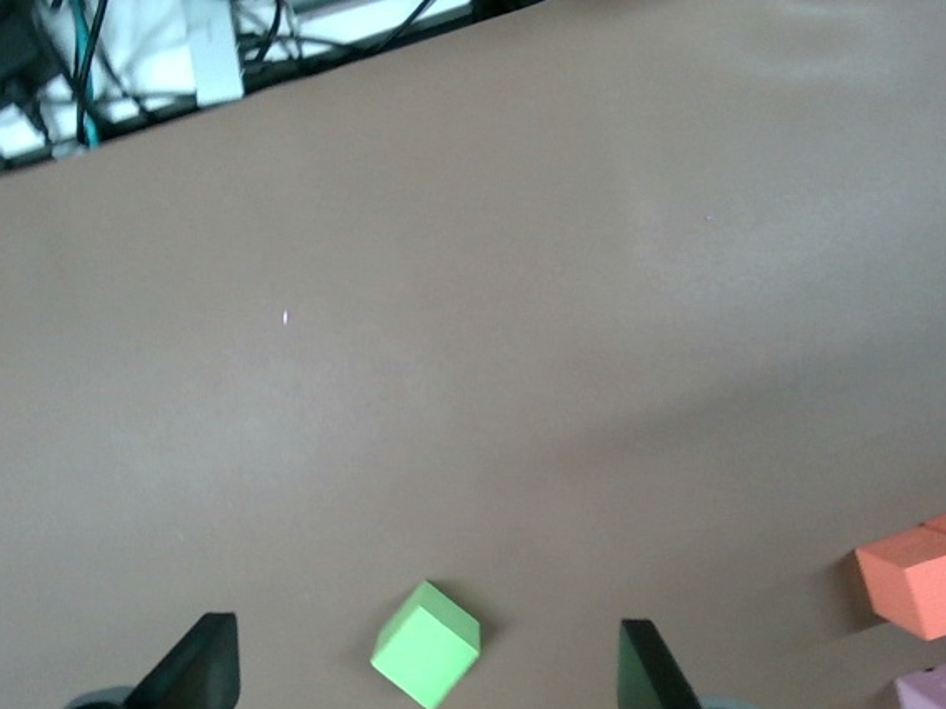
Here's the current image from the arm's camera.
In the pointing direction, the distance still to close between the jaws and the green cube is 31.6 cm.
